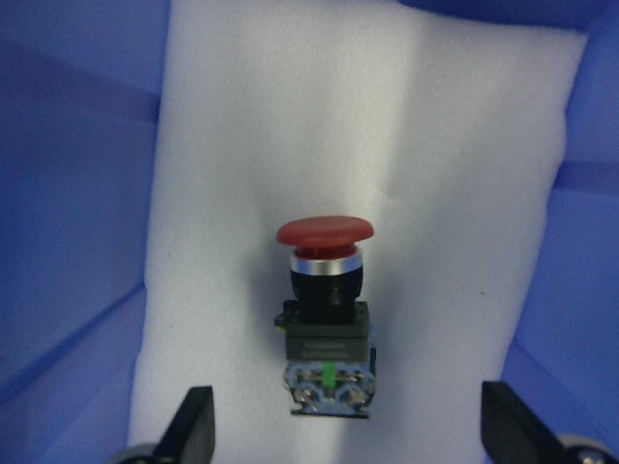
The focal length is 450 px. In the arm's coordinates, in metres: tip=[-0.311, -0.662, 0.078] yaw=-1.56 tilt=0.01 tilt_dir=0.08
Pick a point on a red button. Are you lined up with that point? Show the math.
Red button: pixel (323, 237)
Spot straight below the gripper: (341, 374)
Gap right in the image ≈ -0.005 m
Gap up in the image ≈ 0.055 m
Image right, in the arm's axes = (cos(yaw), sin(yaw)) = (cos(-1.56), sin(-1.56)) = (0.011, -1.000)
Image up, in the arm's axes = (-sin(yaw), cos(yaw)) = (1.000, 0.011)
Move = gap right * image right + gap up * image up = -0.005 * (0.011, -1.000) + 0.055 * (1.000, 0.011) = (0.055, 0.006) m
Goal = tip + move = (-0.311, -0.662) + (0.055, 0.006) = (-0.256, -0.656) m
Length of the move = sqrt(0.055^2 + 0.006^2) = 0.055 m
Lined up (within 0.02 m)? 0.055 >= 0.02, so no
